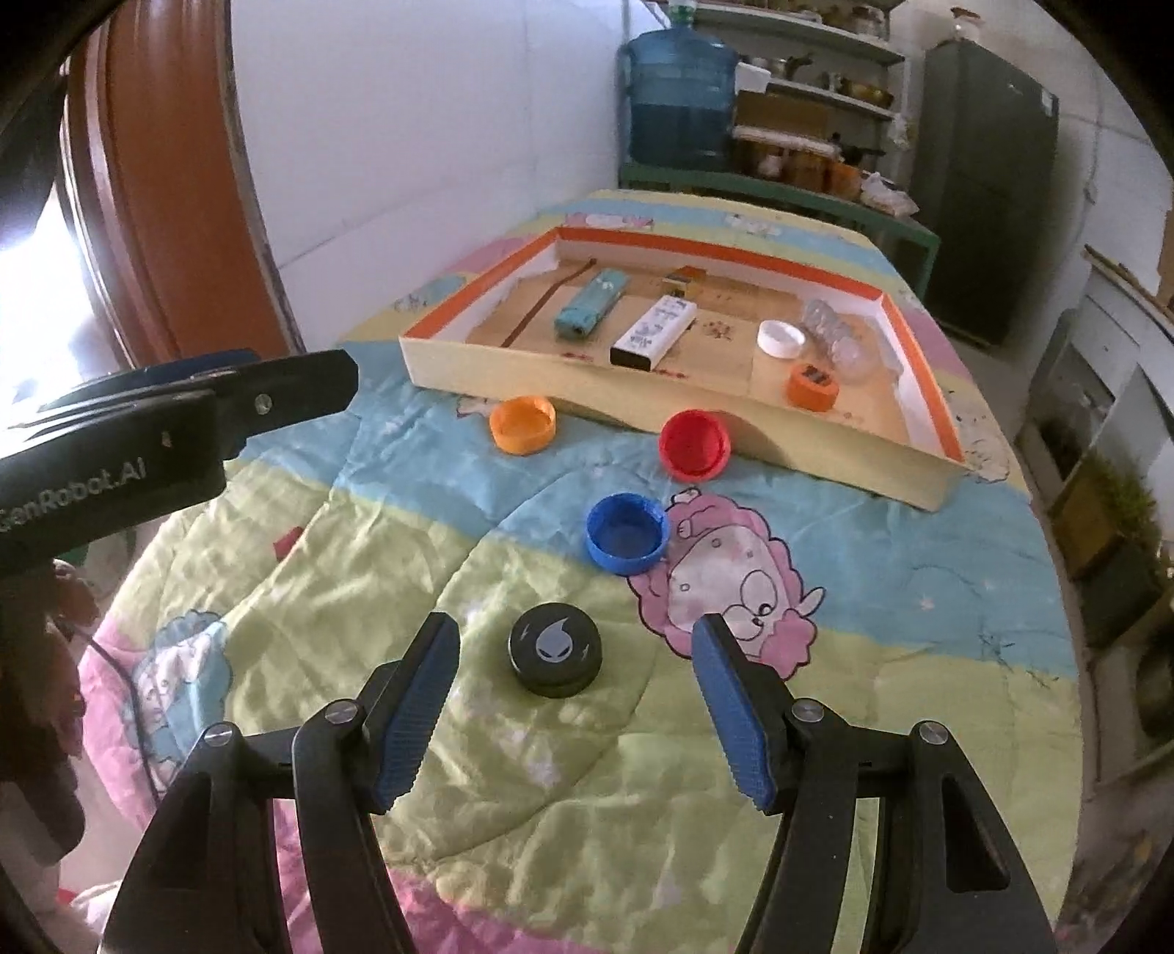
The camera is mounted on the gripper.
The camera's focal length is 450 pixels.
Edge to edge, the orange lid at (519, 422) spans 3 cm.
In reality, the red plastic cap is 3 cm wide.
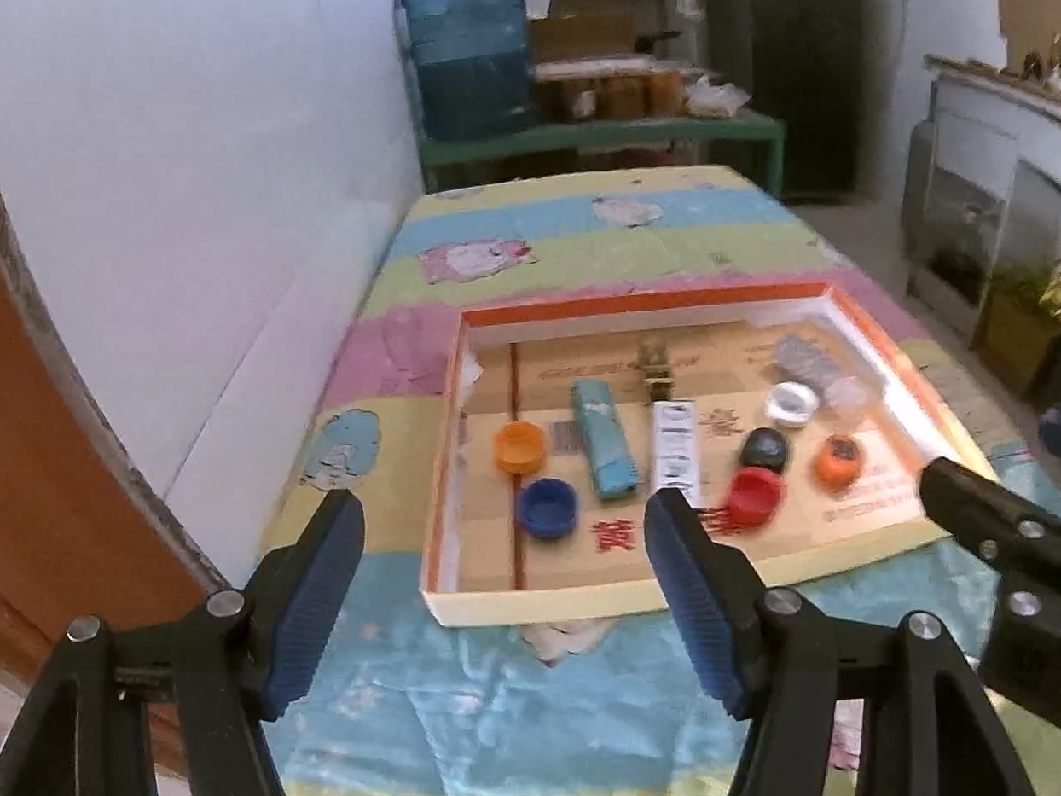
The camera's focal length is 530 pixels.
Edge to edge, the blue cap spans 3 cm.
